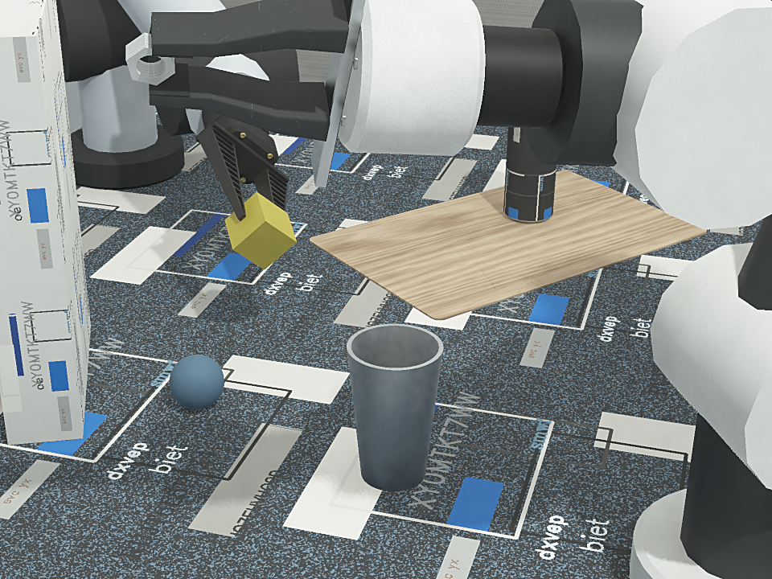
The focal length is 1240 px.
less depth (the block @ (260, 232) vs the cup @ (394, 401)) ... the cup
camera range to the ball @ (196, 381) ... 95 cm
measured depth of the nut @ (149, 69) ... 55 cm
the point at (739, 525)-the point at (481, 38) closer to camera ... the point at (481, 38)
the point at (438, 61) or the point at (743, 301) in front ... the point at (438, 61)
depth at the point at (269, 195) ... 108 cm
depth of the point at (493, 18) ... 163 cm
